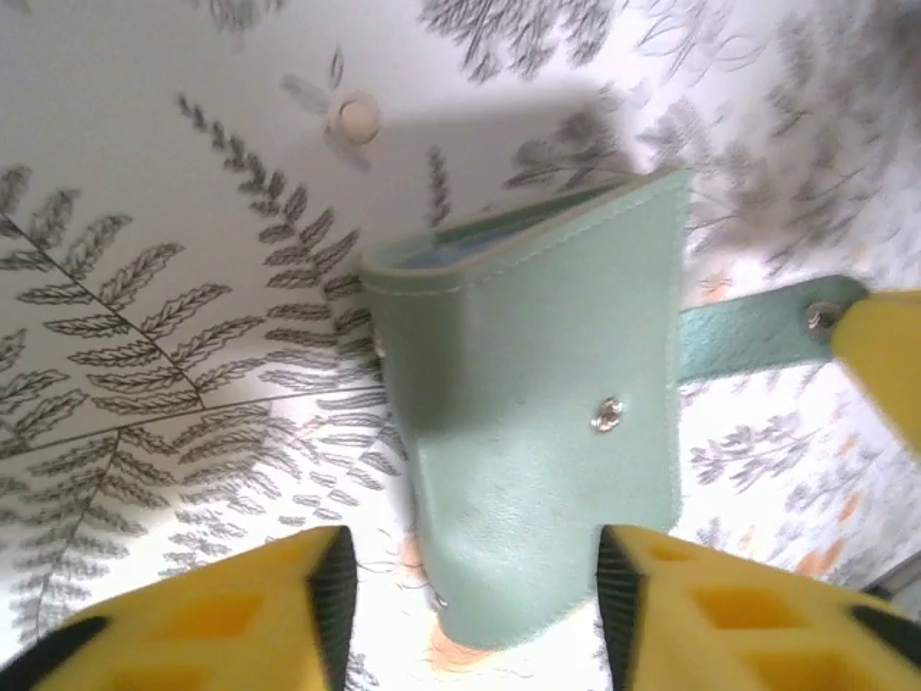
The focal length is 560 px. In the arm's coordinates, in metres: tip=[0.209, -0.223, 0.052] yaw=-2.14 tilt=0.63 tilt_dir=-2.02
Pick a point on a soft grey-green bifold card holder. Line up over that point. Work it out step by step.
Soft grey-green bifold card holder: pixel (533, 324)
Spot straight below the gripper: (374, 454)
Error right in the image ≈ 0.023 m
Error up in the image ≈ 0.031 m
Image right, in the arm's axes = (cos(yaw), sin(yaw)) = (cos(-2.14), sin(-2.14)) = (-0.539, -0.842)
Image up, in the arm's axes = (-sin(yaw), cos(yaw)) = (0.842, -0.539)
Move = error right × image right + error up × image up = 0.023 × (-0.539, -0.842) + 0.031 × (0.842, -0.539) = (0.014, -0.036) m
New position = tip + move = (0.209, -0.223) + (0.014, -0.036) = (0.223, -0.259) m
Length of the move = √(0.014² + (-0.036)²) = 0.039 m
Lined up to begin with (within 0.02 m)? 0.039 ≥ 0.02, so no
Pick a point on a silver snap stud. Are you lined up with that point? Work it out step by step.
Silver snap stud: pixel (823, 315)
Spot straight below the gripper: (374, 454)
Error right in the image ≈ 0.109 m
Error up in the image ≈ 0.019 m
Image right, in the arm's axes = (cos(yaw), sin(yaw)) = (cos(-2.14), sin(-2.14)) = (-0.539, -0.842)
Image up, in the arm's axes = (-sin(yaw), cos(yaw)) = (0.842, -0.539)
Move = error right × image right + error up × image up = 0.109 × (-0.539, -0.842) + 0.019 × (0.842, -0.539) = (-0.043, -0.102) m
New position = tip + move = (0.209, -0.223) + (-0.043, -0.102) = (0.166, -0.325) m
Length of the move = √((-0.043)² + (-0.102)²) = 0.111 m
Lined up (within 0.02 m)? 0.111 ≥ 0.02, so no
